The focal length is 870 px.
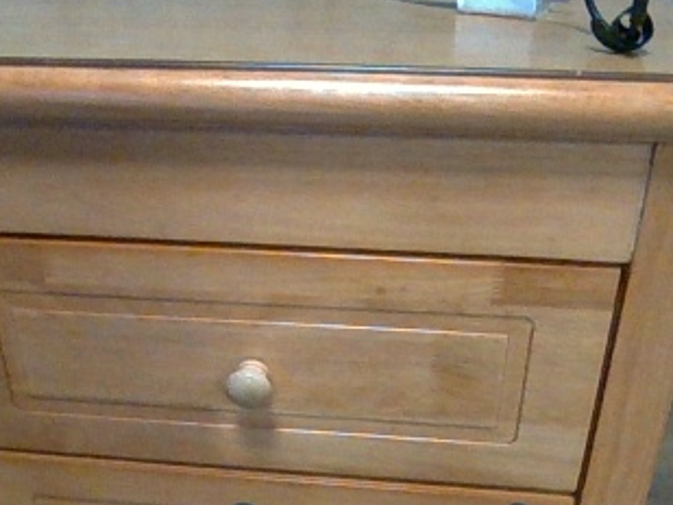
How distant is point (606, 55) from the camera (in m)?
0.425

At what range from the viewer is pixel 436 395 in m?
0.479

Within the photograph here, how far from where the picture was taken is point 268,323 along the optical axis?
0.470 m

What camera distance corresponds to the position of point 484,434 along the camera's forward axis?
0.489m

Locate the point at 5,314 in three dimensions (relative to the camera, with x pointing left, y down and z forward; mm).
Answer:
(188, 35, 483)

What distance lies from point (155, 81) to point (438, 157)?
13.7 cm

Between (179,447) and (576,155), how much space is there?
280 mm

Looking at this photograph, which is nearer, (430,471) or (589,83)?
(589,83)

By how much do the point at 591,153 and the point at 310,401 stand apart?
20.1cm

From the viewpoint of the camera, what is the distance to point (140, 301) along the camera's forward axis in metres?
0.471

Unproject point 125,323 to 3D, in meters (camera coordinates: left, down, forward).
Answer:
(0.118, 0.040, 0.478)

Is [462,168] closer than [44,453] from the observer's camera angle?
Yes

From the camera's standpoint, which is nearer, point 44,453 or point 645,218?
point 645,218

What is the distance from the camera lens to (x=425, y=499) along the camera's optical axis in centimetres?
51.2

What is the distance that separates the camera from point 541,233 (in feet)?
1.419

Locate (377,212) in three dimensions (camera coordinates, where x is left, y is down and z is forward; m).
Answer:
(-0.020, -0.019, 0.436)

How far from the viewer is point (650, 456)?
48.2 centimetres

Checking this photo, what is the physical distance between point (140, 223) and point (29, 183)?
6.0 cm

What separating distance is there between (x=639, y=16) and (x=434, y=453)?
0.253 metres

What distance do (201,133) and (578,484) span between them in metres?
0.293

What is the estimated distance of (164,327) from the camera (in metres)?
0.476
